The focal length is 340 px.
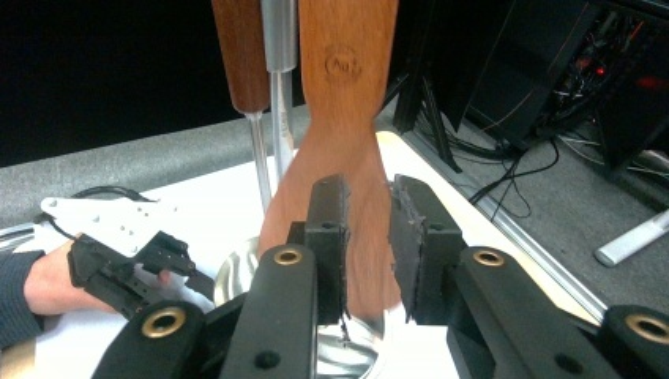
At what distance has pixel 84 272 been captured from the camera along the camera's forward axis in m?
0.284

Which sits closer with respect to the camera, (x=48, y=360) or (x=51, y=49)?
(x=48, y=360)

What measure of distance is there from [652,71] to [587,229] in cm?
76.1

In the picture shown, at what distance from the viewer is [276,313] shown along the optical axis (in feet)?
0.186

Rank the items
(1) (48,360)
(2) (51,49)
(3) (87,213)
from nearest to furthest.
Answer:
1. (3) (87,213)
2. (1) (48,360)
3. (2) (51,49)

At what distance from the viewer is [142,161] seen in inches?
53.17

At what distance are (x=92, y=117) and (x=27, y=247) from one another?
0.908 metres

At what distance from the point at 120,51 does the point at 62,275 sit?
97.7 cm

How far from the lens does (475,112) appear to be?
167.8 centimetres

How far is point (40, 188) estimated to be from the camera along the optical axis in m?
1.227

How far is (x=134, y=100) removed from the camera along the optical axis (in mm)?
1167

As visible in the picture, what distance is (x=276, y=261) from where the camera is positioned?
0.070 meters

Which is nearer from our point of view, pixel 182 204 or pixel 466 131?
pixel 182 204

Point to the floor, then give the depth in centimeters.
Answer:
(535, 166), 161.8 centimeters

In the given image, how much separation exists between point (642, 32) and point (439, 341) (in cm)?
191.9

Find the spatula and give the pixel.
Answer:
[347,95]

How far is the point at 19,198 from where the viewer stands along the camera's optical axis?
1.193 metres

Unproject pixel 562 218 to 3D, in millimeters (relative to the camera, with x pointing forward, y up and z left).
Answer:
(1398, -118, -943)

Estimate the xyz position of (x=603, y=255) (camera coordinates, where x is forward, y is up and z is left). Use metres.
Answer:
(1.237, -0.237, -0.985)
